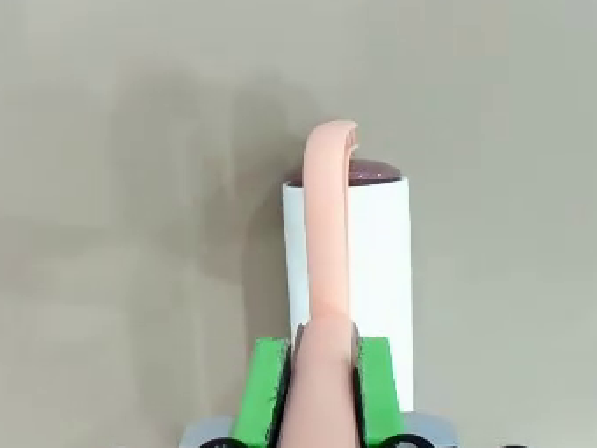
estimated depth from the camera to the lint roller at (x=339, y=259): 173 mm.
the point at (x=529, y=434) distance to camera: 339 mm.
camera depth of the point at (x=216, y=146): 221 mm.
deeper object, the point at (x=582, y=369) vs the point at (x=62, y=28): The point at (x=582, y=369).
